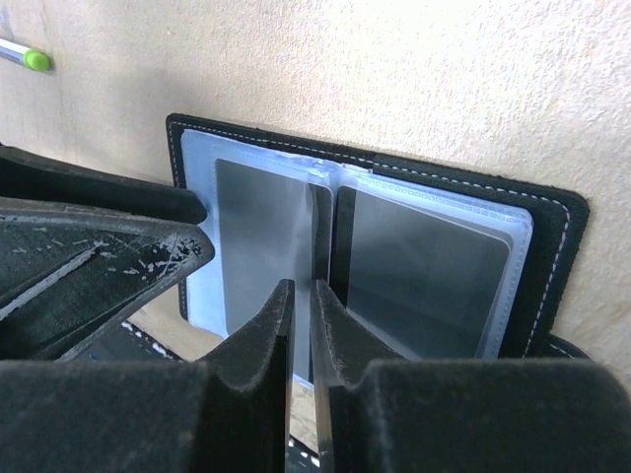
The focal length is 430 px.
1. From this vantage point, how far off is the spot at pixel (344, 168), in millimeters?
Estimated at 139 millimeters.
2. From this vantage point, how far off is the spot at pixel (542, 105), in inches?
Roughly 4.1 inches from the viewpoint.
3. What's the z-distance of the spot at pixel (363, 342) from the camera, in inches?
Roughly 3.5 inches.
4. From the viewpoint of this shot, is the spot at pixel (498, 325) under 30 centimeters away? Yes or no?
Yes.
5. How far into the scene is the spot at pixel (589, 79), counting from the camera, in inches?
It's 3.8 inches away.
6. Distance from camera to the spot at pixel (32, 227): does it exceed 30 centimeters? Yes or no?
No.
